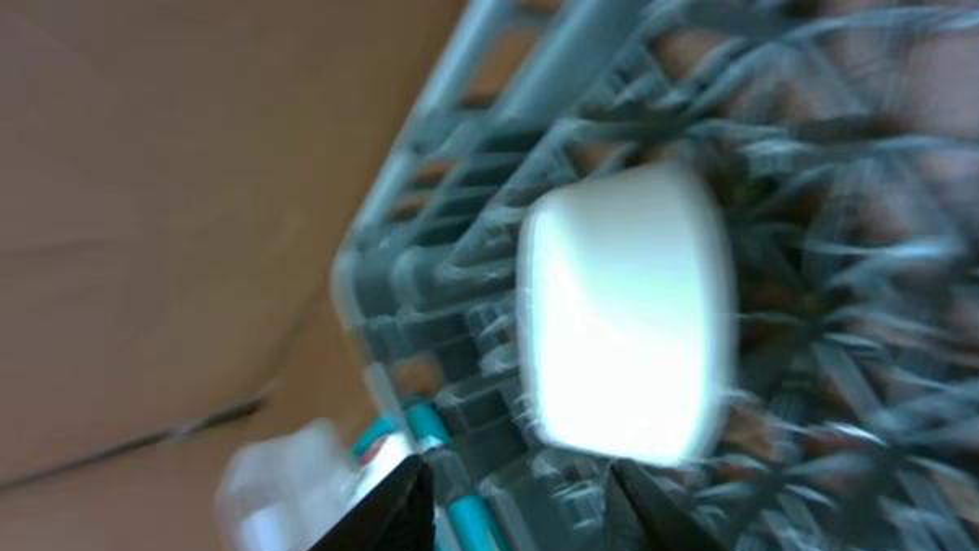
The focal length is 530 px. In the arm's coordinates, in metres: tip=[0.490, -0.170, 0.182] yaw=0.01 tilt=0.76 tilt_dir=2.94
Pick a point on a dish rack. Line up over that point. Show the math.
Dish rack: pixel (867, 390)
Going straight down, the gripper lands at: (722, 348)
Offset right in the image ~ 0.028 m
Offset up in the image ~ -0.035 m
Image right, in the arm's axes = (cos(yaw), sin(yaw)) = (cos(0.01), sin(0.01)) = (1.000, 0.010)
Image up, in the arm's axes = (-sin(yaw), cos(yaw)) = (-0.010, 1.000)
Move = offset right * image right + offset up * image up = 0.028 * (1.000, 0.010) + (-0.035) * (-0.010, 1.000) = (0.028, -0.035) m
Target = tip + move = (0.490, -0.170) + (0.028, -0.035) = (0.518, -0.205) m
Length of the move = sqrt(0.028**2 + (-0.035)**2) = 0.045 m
Lined up to begin with (within 0.02 m)? 0.045 >= 0.02, so no
